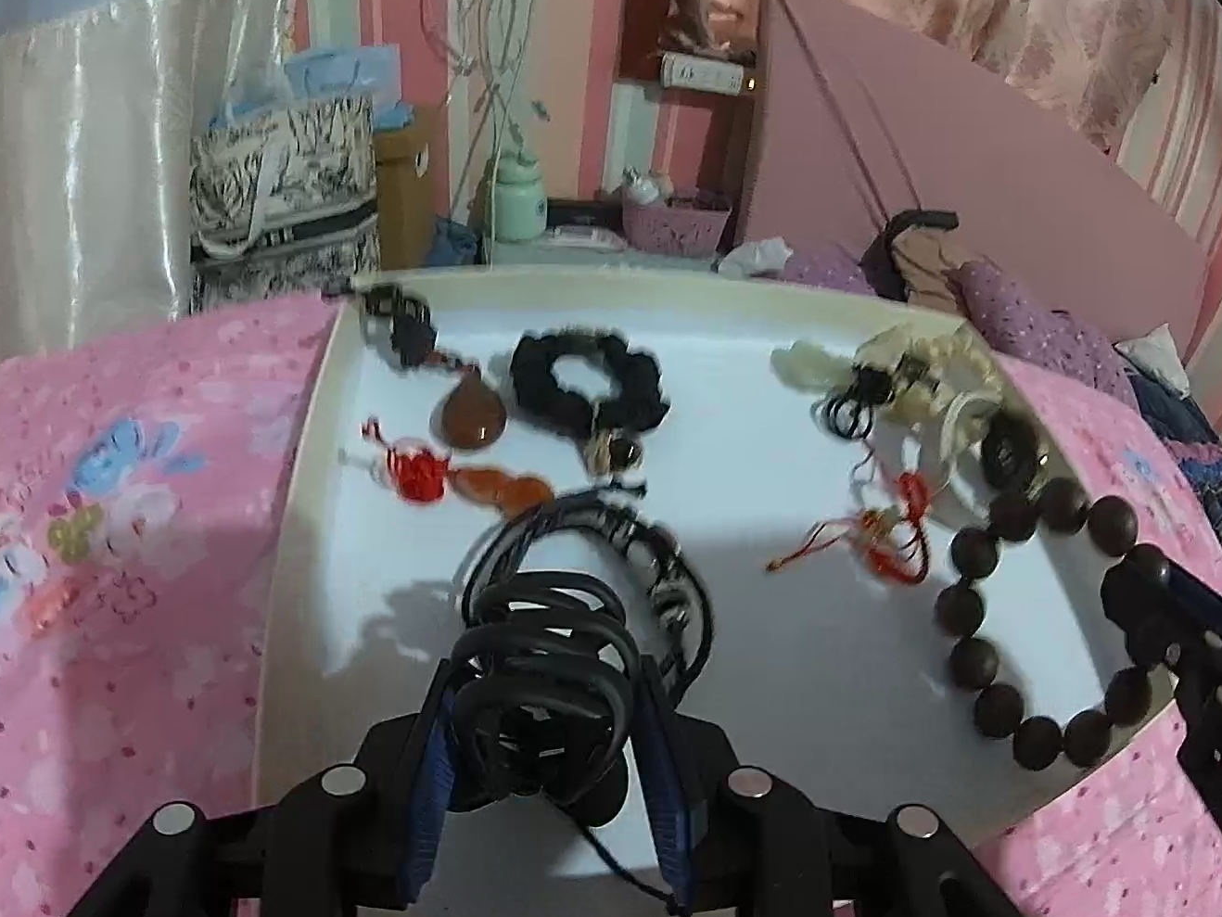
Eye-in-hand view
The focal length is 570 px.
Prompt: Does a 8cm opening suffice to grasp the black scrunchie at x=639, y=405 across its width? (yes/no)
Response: Yes.

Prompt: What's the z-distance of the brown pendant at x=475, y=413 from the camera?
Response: 20.5cm.

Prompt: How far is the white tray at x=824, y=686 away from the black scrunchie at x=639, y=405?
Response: 11.9cm.

